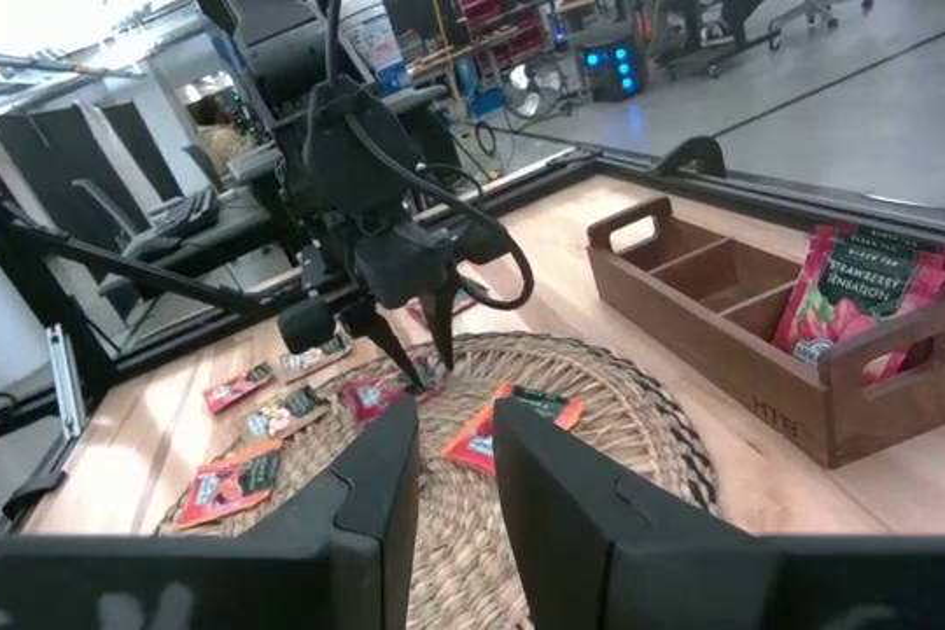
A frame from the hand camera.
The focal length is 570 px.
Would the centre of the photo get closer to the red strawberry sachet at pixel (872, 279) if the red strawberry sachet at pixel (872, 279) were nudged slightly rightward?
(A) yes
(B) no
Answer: (B) no
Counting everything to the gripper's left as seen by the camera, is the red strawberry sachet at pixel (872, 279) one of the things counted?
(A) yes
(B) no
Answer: (B) no
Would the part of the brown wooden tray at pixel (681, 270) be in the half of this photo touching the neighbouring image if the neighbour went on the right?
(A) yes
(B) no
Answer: (A) yes
